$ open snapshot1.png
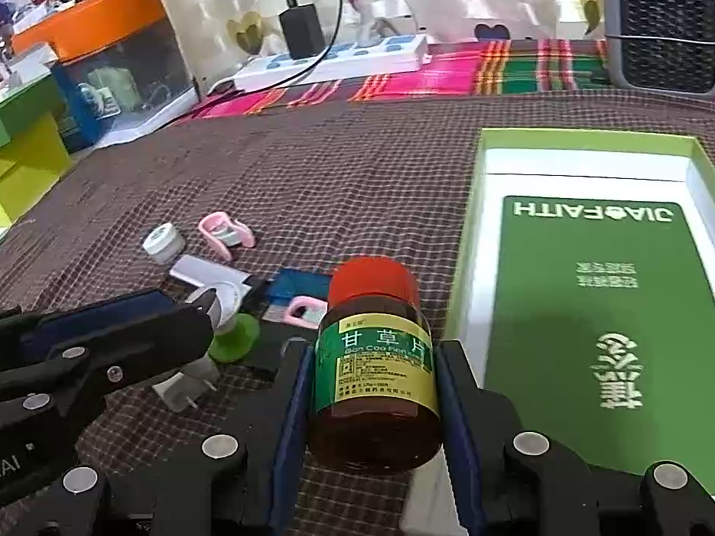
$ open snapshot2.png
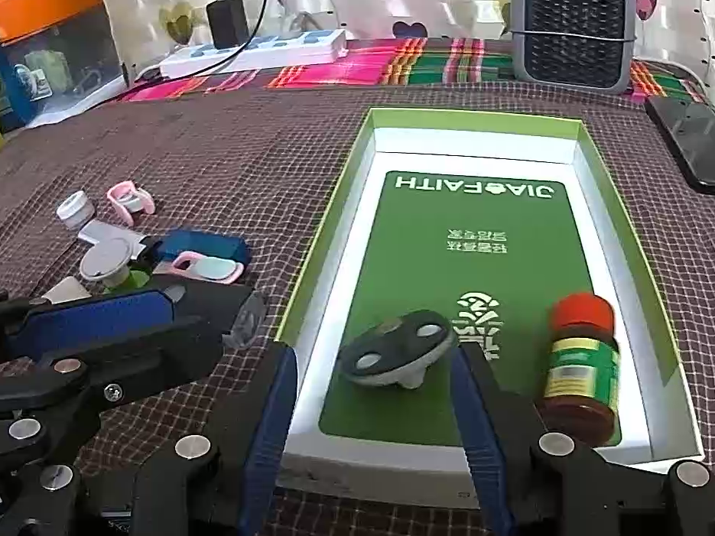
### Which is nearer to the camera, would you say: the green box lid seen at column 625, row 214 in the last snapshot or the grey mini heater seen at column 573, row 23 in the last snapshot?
green box lid

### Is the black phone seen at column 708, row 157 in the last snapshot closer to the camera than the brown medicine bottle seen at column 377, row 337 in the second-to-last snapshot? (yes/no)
No.

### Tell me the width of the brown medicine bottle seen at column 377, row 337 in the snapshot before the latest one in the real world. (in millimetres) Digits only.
28

